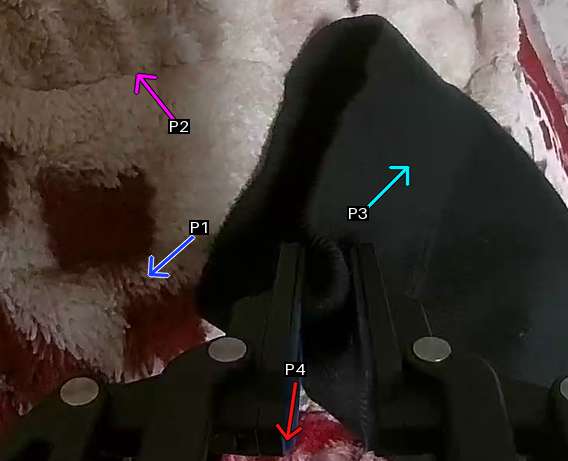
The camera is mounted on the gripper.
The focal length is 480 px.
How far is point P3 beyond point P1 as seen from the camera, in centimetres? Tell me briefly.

Point P3 is farther by 2.7cm.

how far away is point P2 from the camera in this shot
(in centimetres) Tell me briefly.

Approximately 11.8cm.

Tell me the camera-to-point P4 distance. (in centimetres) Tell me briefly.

Close to 7.3cm.

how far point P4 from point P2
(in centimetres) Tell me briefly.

Looks like 9.5cm.

